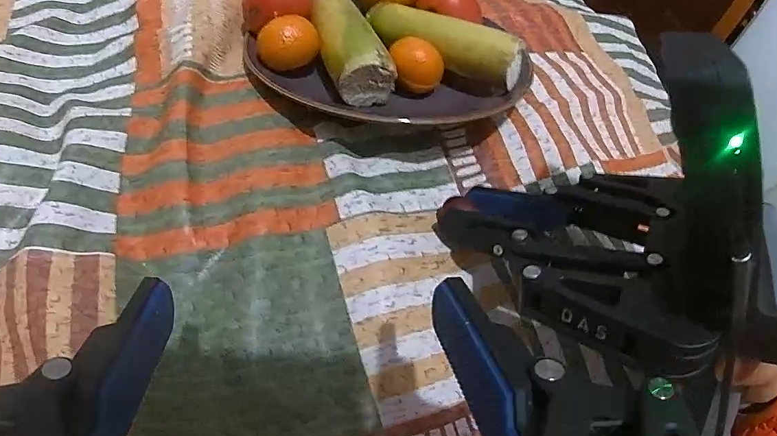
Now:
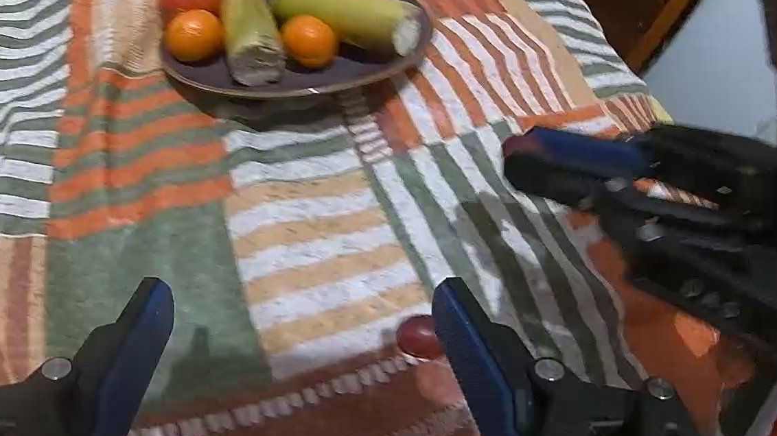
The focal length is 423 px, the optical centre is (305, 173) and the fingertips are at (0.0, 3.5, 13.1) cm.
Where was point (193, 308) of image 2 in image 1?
[295, 348]
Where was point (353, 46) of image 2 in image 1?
[455, 75]
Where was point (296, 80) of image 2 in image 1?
[402, 105]
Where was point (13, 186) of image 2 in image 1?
[72, 192]
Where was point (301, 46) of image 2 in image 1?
[413, 70]
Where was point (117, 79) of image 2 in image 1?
[198, 81]
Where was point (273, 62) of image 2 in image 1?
[386, 83]
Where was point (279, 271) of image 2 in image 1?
[391, 312]
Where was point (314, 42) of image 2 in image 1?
[426, 67]
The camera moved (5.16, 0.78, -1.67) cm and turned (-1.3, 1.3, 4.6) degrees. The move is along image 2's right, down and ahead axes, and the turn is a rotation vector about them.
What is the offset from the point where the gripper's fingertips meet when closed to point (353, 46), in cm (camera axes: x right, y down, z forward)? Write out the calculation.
Match in image 1: (455, 75)
Lens distortion: too large to triangulate
Depth by eye ~ 27.0 cm
Right of the camera ~ 3.2 cm
Down from the camera ~ -8.4 cm
Offset = (right, down, depth) - fingertips = (3.2, -8.4, 27.0) - (0.0, 3.5, 13.1) = (3.2, -11.9, 13.9) cm
Between the fingers? no
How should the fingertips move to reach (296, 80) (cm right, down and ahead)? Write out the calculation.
Match in image 1: (402, 105)
Lens distortion: small
Without the rotation = (402, 105) rotated by (1.3, -1.3, -4.6) degrees = (386, 88)
Disparity in x = 386 - 296 = 90 px
Pixels from centre = 386 - 305 = 81 px
Depth = (focal length * move right - pixels from centre * move ahead) / disparity = (423 * 5.16 - 81 * (-1.67)) / 90 = (2182.68 - (-135.27)) / 90 = 2317.95 / 90 = 25.8 cm
Right of the camera = (x - centre x) * depth / focal length = (296 - 305) * 25.8 / 423 = -0.5 cm
Down from the camera = (y - centre y) * depth / focal length = (80 - 173) * 25.8 / 423 = -5.7 cm
Offset = (right, down, depth) - fingertips = (-0.5, -5.7, 25.8) - (0.0, 3.5, 13.1) = (-0.5, -9.2, 12.7) cm
Between the fingers? no
